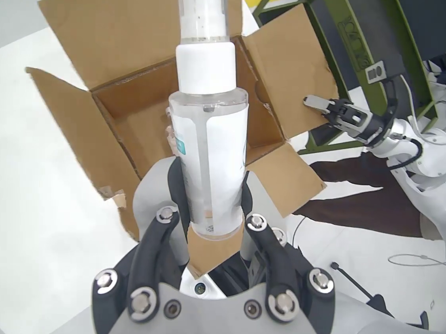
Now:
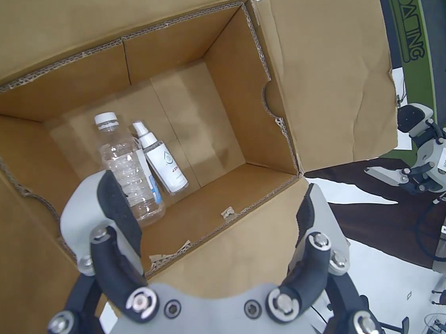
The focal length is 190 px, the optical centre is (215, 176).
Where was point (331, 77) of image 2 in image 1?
[294, 74]
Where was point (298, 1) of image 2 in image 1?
[268, 35]
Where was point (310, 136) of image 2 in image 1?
[287, 113]
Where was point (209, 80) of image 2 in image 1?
hidden
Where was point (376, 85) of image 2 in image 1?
[320, 74]
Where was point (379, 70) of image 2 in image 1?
[320, 65]
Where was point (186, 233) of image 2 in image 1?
hidden
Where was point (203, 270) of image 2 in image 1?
hidden
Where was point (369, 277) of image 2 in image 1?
[386, 284]
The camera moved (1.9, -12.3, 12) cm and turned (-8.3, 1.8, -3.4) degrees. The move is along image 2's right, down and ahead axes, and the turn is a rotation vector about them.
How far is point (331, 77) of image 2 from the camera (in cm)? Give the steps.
In image 1: (294, 74)
Lens distortion: too large to triangulate
Estimated depth ≈ 21.1 cm
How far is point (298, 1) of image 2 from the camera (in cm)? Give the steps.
In image 1: (268, 35)
Lens distortion: too large to triangulate
Estimated depth ≈ 19.1 cm
